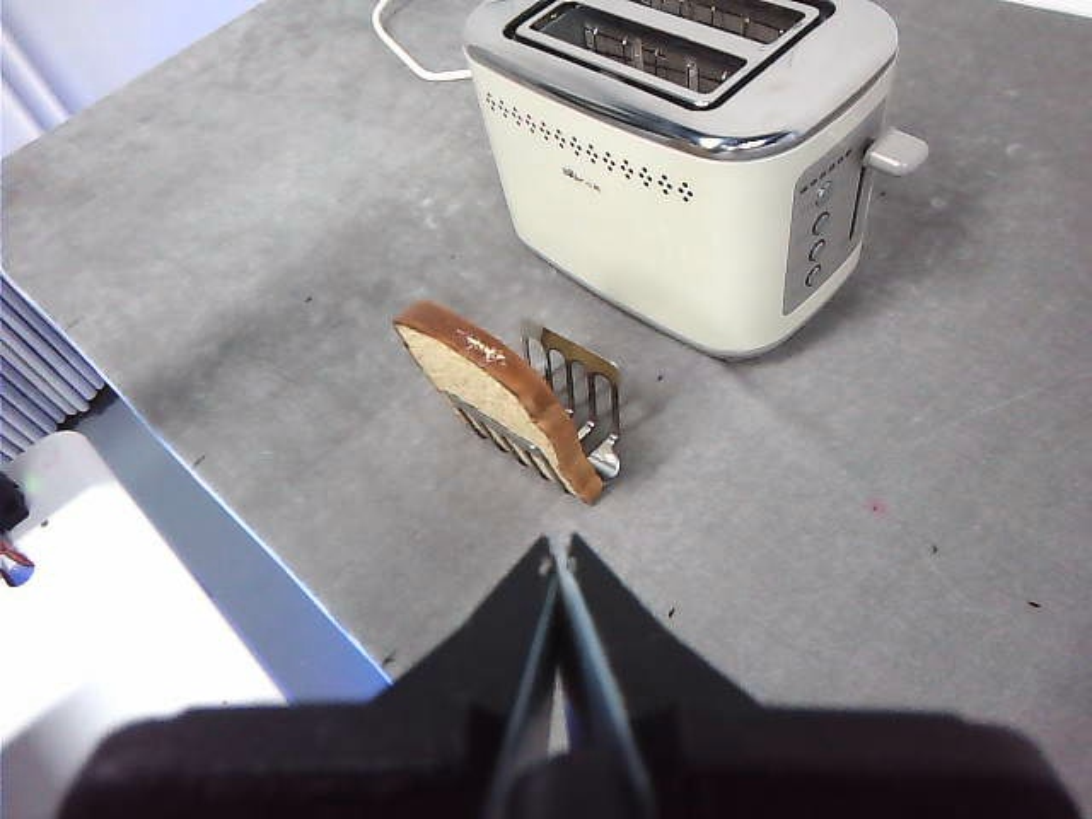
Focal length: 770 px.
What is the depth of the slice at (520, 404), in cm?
40.3
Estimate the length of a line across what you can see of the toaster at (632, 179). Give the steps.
True span ≈ 24.2 cm
Endpoints: (500, 179), (872, 179)
Apparent span = 872 − 500 = 372 px
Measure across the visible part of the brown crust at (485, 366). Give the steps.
True span ≈ 13.4 cm
Endpoints: (416, 302), (593, 467)
Apparent span = √((593 − 416)² + (467 − 302)²) = 242 px
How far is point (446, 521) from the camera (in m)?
0.484
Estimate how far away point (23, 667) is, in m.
0.468
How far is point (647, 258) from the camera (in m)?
0.473
